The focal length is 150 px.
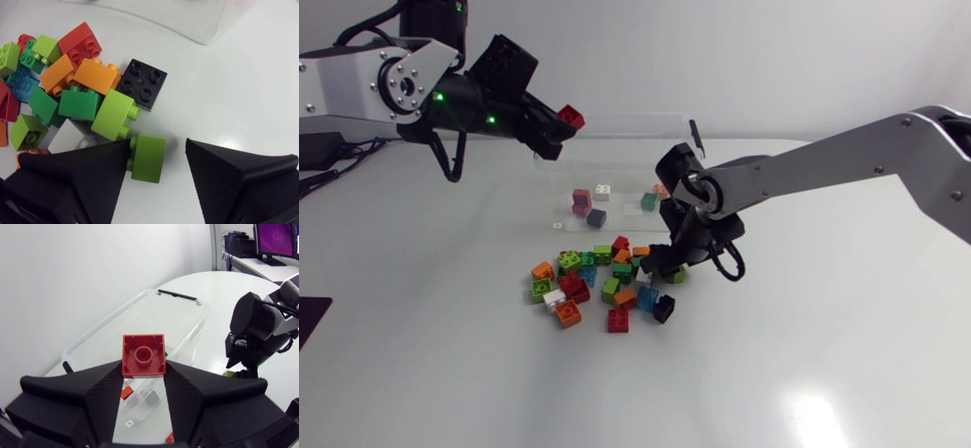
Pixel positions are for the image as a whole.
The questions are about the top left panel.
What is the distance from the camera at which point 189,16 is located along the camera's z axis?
13.9cm

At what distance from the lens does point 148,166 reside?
0.093 meters

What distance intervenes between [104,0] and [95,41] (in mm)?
83

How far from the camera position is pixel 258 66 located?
0.438ft

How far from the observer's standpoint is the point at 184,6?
5.55 inches

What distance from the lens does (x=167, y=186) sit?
120 mm

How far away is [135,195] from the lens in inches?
4.70

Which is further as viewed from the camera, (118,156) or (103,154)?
(118,156)

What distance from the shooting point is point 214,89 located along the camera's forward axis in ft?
0.427

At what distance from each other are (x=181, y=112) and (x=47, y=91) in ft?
0.381

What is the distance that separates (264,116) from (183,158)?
4.05 inches

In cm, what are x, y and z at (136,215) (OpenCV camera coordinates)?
(-1.4, 9.9, 11.7)

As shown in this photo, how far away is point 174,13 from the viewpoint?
13.9 cm

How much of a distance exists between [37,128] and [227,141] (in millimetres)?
179

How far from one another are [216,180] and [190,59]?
0.110m

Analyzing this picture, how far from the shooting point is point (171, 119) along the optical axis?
127 millimetres

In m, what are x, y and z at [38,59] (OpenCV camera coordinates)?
(-0.111, -0.050, 0.109)

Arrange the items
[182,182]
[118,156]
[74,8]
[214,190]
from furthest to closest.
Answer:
[74,8] → [182,182] → [118,156] → [214,190]

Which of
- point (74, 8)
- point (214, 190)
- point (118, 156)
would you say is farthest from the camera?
point (74, 8)

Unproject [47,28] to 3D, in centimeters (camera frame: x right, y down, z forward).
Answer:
(-13.9, -10.8, 14.0)

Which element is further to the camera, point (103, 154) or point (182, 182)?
point (182, 182)

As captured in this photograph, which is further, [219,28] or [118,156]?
[219,28]

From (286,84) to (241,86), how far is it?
0.285ft
